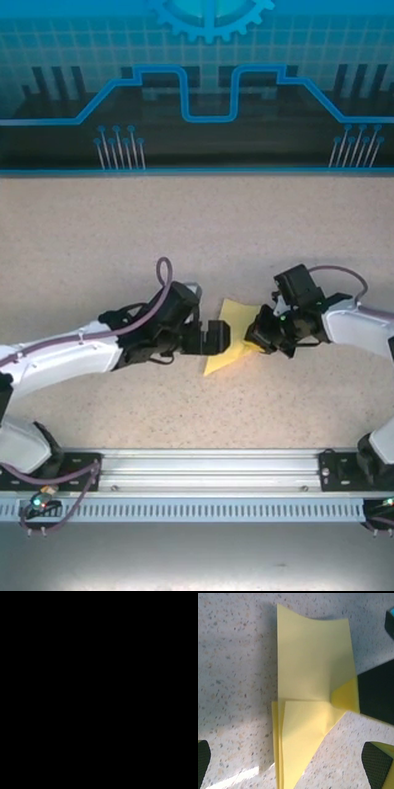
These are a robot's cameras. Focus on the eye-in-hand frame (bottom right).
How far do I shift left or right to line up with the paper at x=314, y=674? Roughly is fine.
right by 3 cm

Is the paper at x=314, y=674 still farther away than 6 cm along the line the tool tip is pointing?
yep

